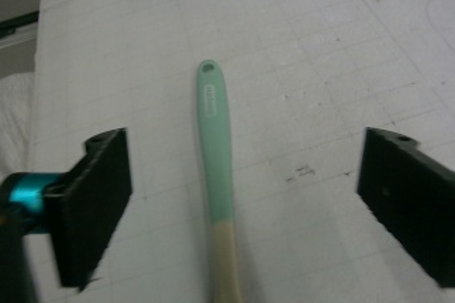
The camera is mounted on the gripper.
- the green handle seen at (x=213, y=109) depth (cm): 18.4
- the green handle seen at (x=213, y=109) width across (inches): 0.7
